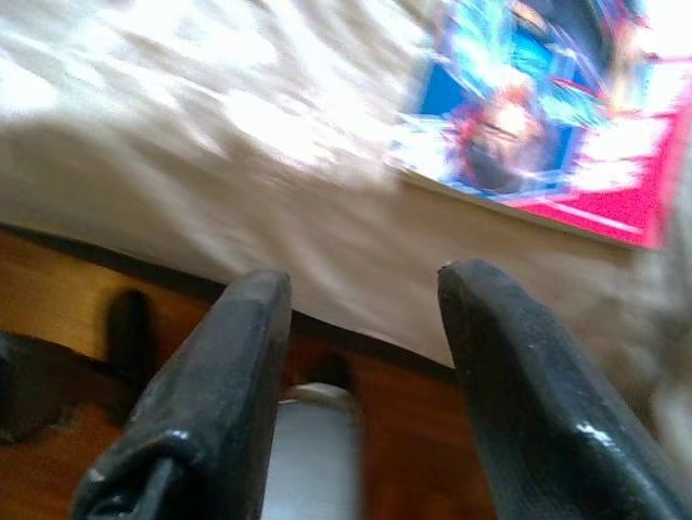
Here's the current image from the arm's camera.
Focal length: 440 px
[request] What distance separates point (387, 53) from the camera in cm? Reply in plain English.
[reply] Along the camera's viewing axis, point (387, 53) is 24.2 cm out.
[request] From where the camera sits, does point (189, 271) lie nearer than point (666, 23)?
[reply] nope
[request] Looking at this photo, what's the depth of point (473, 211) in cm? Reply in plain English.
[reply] From where the picture was taken, point (473, 211) is about 24.0 cm away.
